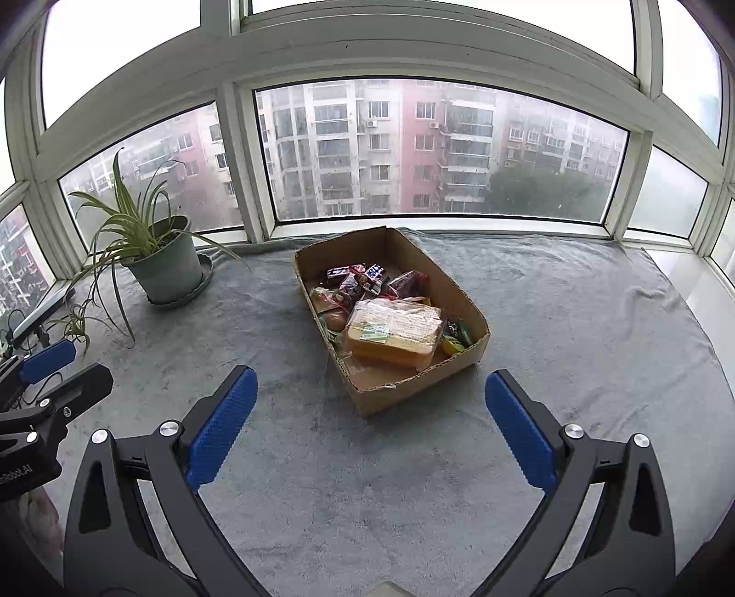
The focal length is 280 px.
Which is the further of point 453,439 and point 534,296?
point 534,296

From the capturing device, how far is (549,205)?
538 mm

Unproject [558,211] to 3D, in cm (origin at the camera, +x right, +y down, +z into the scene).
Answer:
(45.0, -18.9, 54.5)

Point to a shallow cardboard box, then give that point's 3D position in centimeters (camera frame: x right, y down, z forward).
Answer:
[460, 297], at (11.3, 0.9, 33.4)

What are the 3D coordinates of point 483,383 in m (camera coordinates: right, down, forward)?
(0.135, 0.110, 0.304)

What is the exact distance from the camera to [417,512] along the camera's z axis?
0.202m

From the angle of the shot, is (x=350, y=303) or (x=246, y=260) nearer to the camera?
(x=350, y=303)

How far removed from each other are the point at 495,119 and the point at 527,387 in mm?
458

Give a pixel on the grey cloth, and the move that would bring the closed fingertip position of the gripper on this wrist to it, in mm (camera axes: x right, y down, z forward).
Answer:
(597, 321), offset (379, 16, 227)

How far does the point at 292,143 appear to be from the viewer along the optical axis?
45.2cm

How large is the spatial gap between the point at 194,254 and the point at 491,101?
0.603 m

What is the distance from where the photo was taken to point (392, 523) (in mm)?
194

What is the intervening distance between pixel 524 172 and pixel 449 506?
591 millimetres

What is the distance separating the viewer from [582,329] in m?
0.348

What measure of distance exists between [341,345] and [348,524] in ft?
0.668

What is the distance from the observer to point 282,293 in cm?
43.2

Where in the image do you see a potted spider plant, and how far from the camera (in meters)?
(155, 256), 0.341 meters

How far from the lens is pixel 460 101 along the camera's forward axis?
1.321ft

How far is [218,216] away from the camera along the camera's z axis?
0.538 meters

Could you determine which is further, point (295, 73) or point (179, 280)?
point (179, 280)
